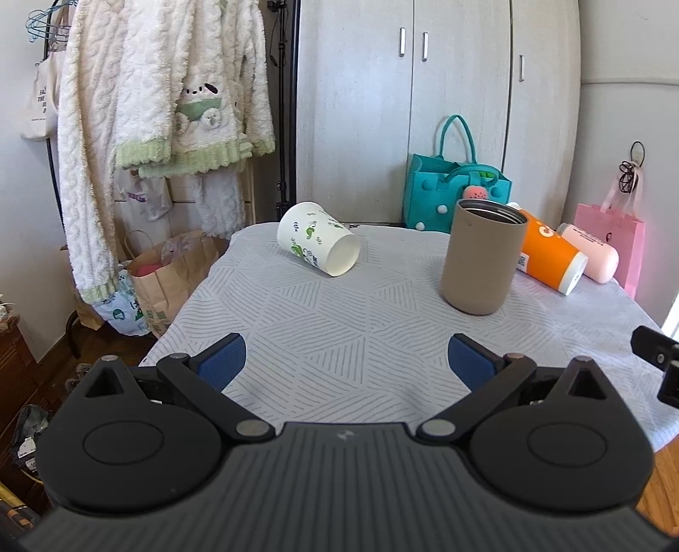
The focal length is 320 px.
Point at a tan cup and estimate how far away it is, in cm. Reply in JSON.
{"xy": [489, 230], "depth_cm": 26.0}
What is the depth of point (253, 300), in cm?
31.0
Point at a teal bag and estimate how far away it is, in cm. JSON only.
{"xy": [435, 184], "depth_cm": 80.0}
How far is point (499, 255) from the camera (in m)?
0.266
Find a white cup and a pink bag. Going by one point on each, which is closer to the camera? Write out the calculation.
White cup: at (307, 232), depth ≈ 35.2 cm
Pink bag: at (614, 226), depth ≈ 71.8 cm
Depths: 35.2 < 71.8
Closer to the camera: white cup
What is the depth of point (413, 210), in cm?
85.3
